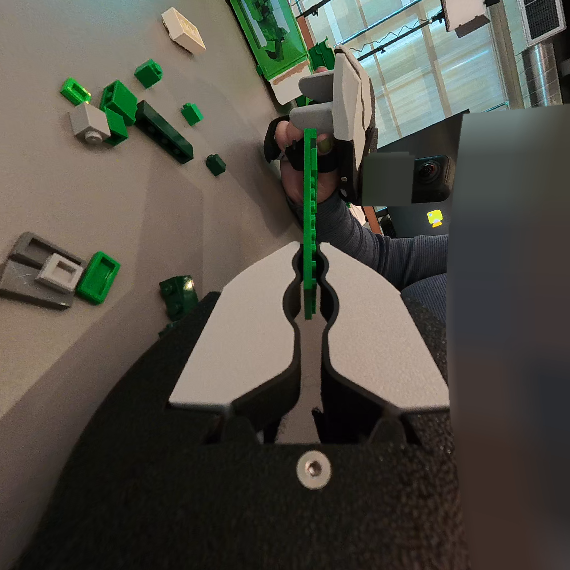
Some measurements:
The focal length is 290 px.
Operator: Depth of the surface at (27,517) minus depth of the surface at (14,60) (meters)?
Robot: -0.026
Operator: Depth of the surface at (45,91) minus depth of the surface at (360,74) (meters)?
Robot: -0.095
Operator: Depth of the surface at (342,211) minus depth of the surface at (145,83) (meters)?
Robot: 0.201
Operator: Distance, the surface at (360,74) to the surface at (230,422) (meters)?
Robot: 0.236
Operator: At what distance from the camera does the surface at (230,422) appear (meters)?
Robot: 0.063
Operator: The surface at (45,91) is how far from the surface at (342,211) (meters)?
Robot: 0.297
